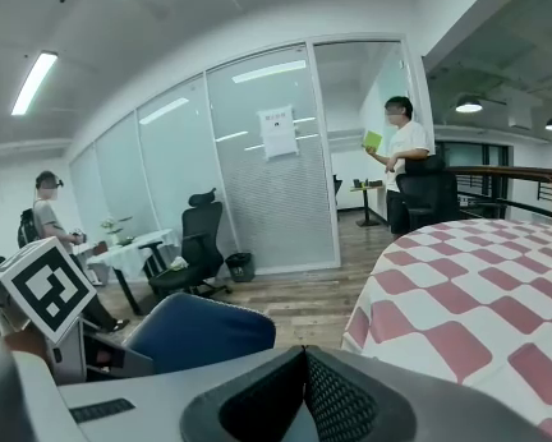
| camera proximity the spot at 281,234 vs the spot at 399,192 | The spot at 399,192 |
| depth at the spot at 307,90 | 175 cm |
| camera-to-spot at 277,105 distance | 184 cm |
| the spot at 247,151 depth from viewpoint | 201 cm |
| depth at the spot at 285,167 | 196 cm |
